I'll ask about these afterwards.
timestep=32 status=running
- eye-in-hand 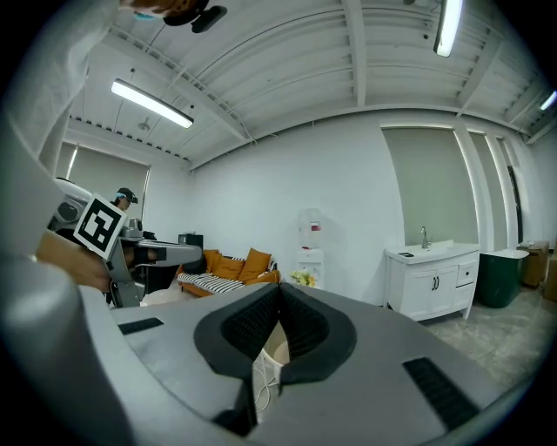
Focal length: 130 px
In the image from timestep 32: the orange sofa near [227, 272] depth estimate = 1.87 metres
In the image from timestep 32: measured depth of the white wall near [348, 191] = 1.52 metres
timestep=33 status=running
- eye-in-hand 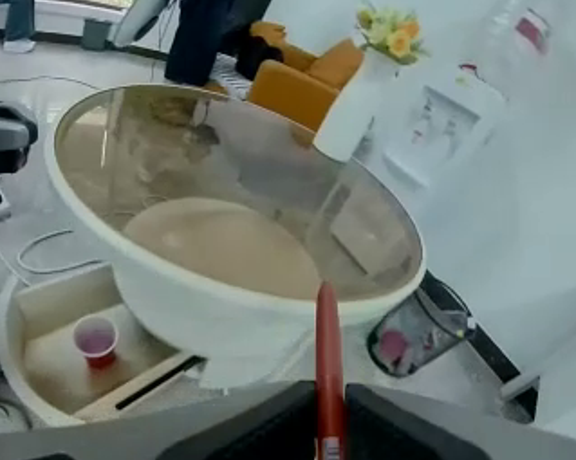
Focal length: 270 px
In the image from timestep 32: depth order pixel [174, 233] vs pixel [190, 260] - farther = Pixel [174, 233]
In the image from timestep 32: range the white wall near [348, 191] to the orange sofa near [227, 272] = 2.05 metres
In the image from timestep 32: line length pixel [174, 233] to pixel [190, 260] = 3.37 metres
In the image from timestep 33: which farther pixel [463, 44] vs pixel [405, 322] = Pixel [463, 44]
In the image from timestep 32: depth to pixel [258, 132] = 2.01 metres
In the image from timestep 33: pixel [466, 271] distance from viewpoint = 1.00 metres
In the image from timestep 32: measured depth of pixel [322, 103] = 1.54 metres
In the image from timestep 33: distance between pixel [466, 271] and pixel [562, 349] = 0.50 metres
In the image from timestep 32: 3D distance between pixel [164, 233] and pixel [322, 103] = 3.90 metres
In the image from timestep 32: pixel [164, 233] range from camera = 2.41 metres
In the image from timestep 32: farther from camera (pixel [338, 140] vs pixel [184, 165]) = Pixel [184, 165]
